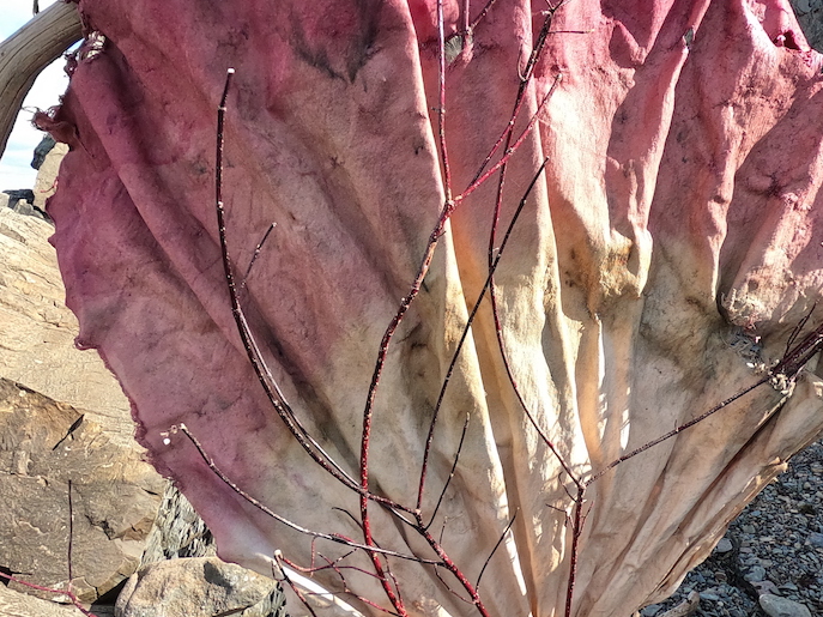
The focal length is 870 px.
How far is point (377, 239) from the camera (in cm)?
66.5
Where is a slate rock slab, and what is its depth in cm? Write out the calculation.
Pixel: (186, 594)
Opposite edges: (115, 608), (271, 579)
Apparent size = √((271 − 115)² + (608 − 579)²) = 159 px
Physical size ≈ 23.3 cm
Depth = focal length × physical size ÷ apparent size = 870 × 23.3 ÷ 159 = 127.5 cm
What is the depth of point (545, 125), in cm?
66.5
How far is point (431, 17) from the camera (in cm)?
64.7
